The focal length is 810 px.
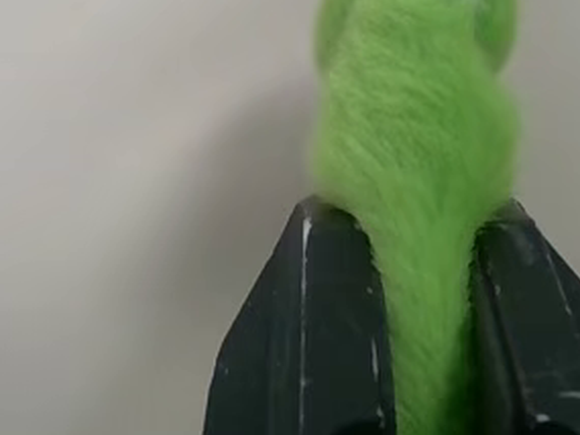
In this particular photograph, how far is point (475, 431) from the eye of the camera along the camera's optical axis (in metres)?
0.071

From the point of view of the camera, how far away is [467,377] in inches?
2.81

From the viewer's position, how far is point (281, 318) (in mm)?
69

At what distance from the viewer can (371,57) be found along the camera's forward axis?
0.268ft

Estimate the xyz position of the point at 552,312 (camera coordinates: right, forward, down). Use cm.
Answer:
(2.3, 6.9, 0.8)

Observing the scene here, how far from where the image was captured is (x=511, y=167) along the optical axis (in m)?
0.082

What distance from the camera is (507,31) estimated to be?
9.2 cm

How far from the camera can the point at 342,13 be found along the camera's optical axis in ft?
0.314

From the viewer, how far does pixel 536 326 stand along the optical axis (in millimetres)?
68

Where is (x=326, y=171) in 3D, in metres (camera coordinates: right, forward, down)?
(0.004, 0.081, -0.005)

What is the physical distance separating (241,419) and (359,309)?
0.043 feet

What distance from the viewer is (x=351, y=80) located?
0.082 meters

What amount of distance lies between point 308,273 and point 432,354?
0.013 metres

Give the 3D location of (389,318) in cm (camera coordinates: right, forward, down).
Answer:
(0.9, 7.2, 0.9)
